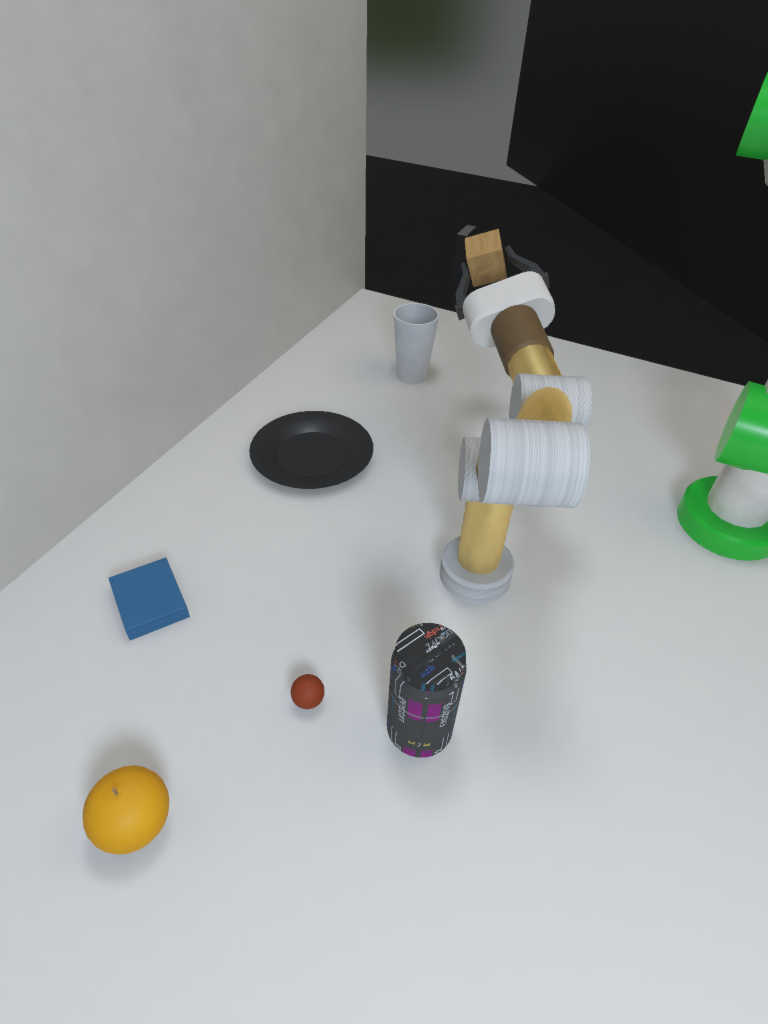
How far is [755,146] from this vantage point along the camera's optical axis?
2.693ft

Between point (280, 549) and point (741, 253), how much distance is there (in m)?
3.269

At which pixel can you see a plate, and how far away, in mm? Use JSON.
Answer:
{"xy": [311, 449], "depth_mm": 904}

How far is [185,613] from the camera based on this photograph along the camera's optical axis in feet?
2.257

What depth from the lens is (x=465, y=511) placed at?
669 mm

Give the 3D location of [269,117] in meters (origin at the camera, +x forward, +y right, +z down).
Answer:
(0.855, -0.156, -0.539)

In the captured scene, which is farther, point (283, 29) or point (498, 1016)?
point (283, 29)

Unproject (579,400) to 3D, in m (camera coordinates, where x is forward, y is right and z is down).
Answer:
(0.617, 0.193, -0.110)

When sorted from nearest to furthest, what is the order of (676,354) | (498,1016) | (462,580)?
(498,1016)
(462,580)
(676,354)

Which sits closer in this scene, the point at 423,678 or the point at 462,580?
the point at 423,678

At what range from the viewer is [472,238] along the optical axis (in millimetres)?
807

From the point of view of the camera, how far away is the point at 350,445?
2.978ft

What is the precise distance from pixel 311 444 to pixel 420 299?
2581 millimetres

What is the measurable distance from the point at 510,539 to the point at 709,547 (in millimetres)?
247

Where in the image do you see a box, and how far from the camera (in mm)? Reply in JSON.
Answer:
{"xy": [148, 598], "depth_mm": 688}

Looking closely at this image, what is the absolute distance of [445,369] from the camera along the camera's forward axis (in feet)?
3.520

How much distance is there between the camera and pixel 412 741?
0.565 meters

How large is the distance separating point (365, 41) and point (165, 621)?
3.115 ft

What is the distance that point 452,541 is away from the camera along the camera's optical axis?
741 millimetres
